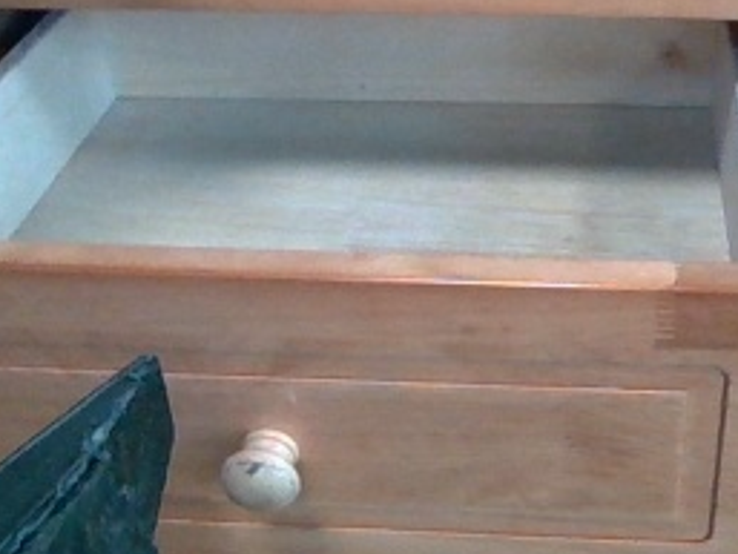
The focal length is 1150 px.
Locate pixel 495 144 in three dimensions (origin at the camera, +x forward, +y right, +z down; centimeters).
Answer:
(58.2, 6.5, -6.8)

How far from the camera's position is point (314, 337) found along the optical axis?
361 mm

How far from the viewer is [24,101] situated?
22.07 inches

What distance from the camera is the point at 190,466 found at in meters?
0.407

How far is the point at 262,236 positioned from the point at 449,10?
14.4cm

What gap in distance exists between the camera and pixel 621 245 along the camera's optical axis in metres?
0.509

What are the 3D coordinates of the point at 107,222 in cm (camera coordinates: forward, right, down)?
(56.5, -12.2, -2.7)

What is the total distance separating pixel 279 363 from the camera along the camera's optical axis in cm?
37.0

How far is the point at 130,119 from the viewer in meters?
0.637

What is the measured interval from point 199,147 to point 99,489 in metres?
0.529

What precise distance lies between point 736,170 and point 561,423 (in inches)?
6.82

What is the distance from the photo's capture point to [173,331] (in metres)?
0.369

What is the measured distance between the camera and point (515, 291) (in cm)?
33.6

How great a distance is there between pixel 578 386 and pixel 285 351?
0.299 feet

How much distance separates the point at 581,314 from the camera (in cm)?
33.7

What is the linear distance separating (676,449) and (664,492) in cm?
2.1

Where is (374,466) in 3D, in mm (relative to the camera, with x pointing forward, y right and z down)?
(393, 3, 62)

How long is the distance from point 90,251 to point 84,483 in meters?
0.282
